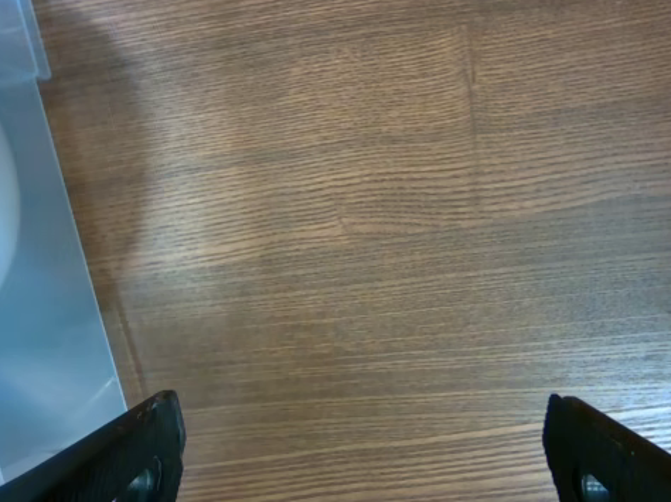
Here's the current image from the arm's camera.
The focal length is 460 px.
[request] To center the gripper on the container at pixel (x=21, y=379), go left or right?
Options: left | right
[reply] left
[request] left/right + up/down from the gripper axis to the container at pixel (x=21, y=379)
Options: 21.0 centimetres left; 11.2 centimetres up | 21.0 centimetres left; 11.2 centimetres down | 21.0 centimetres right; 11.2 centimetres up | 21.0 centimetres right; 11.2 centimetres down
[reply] 21.0 centimetres left; 11.2 centimetres down
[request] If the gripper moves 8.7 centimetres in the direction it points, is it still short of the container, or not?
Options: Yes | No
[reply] Yes
